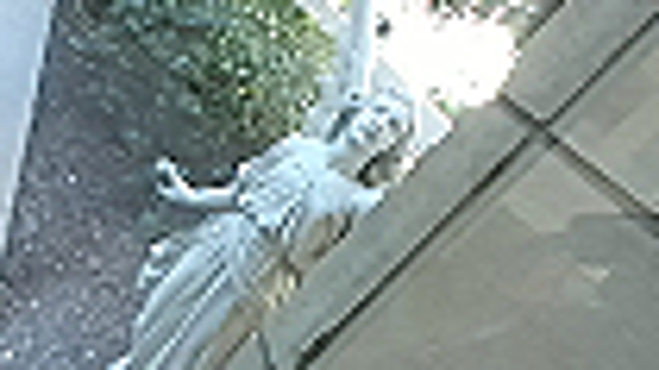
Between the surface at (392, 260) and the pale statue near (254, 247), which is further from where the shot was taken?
the pale statue near (254, 247)
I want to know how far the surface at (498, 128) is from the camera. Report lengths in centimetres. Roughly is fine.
56 centimetres
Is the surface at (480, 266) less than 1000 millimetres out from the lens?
yes
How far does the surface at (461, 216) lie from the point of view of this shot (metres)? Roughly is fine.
0.56 metres
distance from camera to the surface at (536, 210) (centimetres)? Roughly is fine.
52 centimetres
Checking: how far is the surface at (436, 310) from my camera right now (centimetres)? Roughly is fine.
55 centimetres
